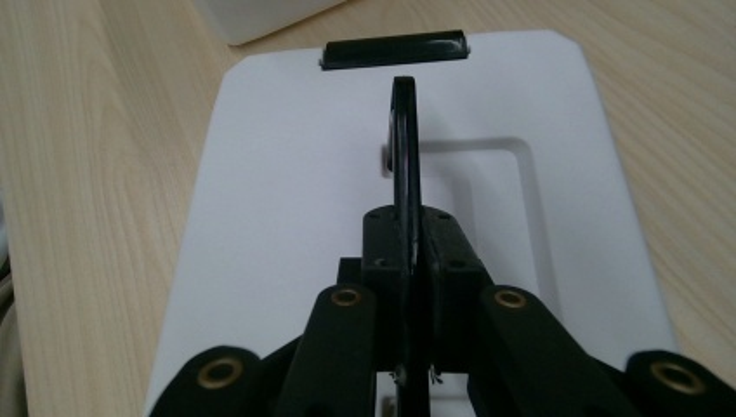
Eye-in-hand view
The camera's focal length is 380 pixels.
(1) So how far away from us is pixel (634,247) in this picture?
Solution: Approx. 13.4 centimetres
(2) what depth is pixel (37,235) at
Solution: Approx. 19.9 centimetres
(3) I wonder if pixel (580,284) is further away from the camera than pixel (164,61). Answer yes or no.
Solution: No
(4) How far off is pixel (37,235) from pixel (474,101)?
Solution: Approx. 23.2 centimetres
